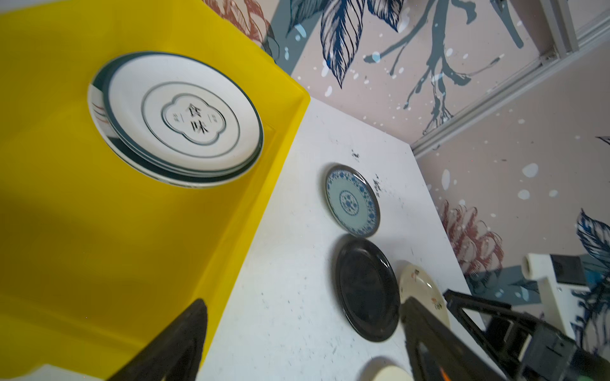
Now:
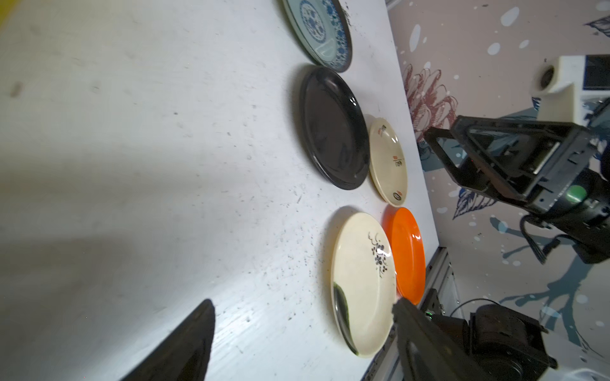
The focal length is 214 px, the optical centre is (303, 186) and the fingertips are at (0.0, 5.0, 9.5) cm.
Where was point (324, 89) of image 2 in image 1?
[357, 254]
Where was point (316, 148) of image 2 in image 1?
[349, 306]
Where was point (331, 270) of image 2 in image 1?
out of view
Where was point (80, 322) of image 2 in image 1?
out of view
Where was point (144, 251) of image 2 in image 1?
out of view
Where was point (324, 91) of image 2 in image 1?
[356, 256]
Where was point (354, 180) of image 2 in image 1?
[381, 334]
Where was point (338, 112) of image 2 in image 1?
[370, 270]
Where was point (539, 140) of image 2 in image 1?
[517, 329]
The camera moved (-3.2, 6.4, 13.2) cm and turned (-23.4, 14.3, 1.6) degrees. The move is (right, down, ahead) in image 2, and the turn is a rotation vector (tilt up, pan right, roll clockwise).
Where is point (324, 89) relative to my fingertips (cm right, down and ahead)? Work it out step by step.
Match in image 1: (357, 254)
Lens distortion: small, but non-square pixels can throw off triangulation
Depth: about 27.4 cm
Right of the camera: about 2.7 cm
Down from the camera: about -11.6 cm
From the fingertips = (right, down, depth) - fingertips = (2.7, -11.6, 27.4) - (0.0, 5.0, 9.5) = (2.7, -16.6, 17.9) cm
Between the fingers? no
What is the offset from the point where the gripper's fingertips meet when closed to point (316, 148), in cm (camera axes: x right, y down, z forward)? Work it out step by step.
Match in image 1: (349, 306)
Lens distortion: small, but non-square pixels can throw off triangulation
Depth: about 24.9 cm
Right of the camera: about 1.5 cm
Down from the camera: about -4.1 cm
From the fingertips = (right, down, depth) - fingertips = (1.5, -4.1, 24.9) - (0.0, 5.0, 9.5) = (1.5, -9.1, 15.4) cm
Between the fingers? no
